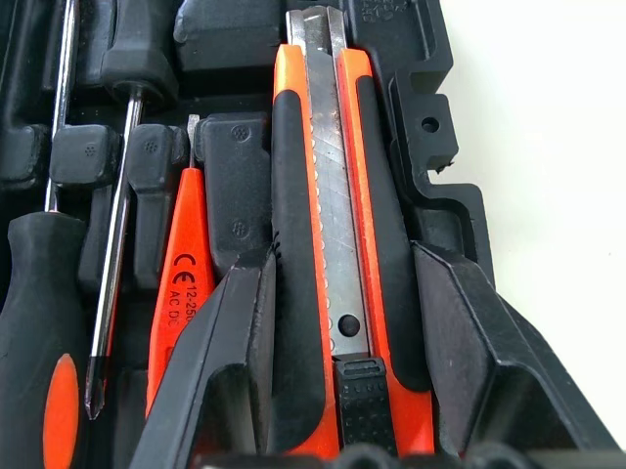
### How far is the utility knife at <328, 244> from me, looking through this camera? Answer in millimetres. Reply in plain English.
The utility knife at <328, 244> is at a depth of 93 mm.

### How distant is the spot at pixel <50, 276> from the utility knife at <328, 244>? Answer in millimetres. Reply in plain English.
The distance from the utility knife at <328, 244> to the spot at pixel <50, 276> is 76 mm.

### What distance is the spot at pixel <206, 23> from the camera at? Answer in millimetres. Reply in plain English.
The distance between the lens and the spot at pixel <206, 23> is 120 mm.

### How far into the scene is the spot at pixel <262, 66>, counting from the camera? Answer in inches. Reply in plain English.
The z-distance from the camera to the spot at pixel <262, 66> is 4.9 in.

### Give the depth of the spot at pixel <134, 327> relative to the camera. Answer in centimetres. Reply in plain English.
The spot at pixel <134, 327> has a depth from the camera of 10.8 cm.

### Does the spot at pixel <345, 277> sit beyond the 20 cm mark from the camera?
Nope.

